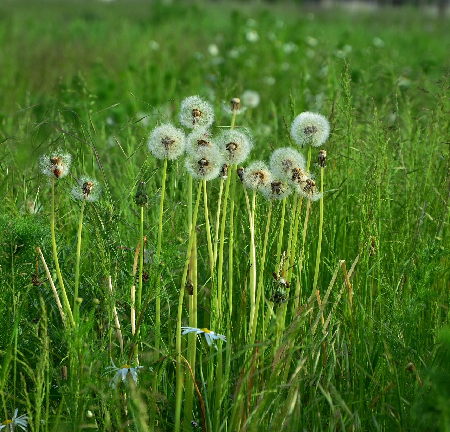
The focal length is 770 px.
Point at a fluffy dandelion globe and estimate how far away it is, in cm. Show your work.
Position in the image: (310, 129)
Opposite edges: (290, 129), (329, 129)
Apparent size = 329 − 290 = 39 px
True size ≈ 4.2 cm
Depth = focal length × true size ÷ apparent size = 770 × 4.2 ÷ 39 = 82.9 cm
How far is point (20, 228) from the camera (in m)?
0.81
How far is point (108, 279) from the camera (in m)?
0.79
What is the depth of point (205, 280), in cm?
101.0
